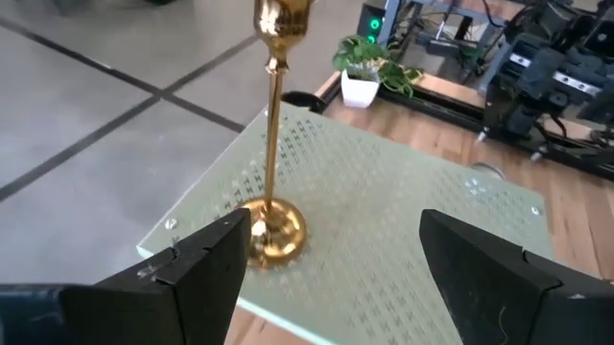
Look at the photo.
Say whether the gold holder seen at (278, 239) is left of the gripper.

Yes.

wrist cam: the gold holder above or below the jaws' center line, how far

Around 2.8 in down, I think.

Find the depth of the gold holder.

It's 9.4 in away.

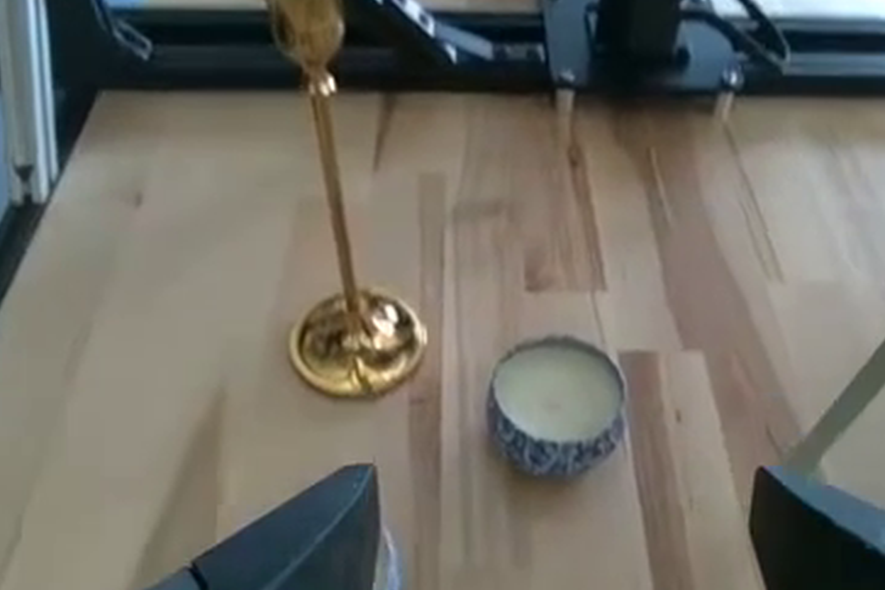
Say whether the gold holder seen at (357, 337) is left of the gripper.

Yes.

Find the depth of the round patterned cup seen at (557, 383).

It's 13.7 in away.

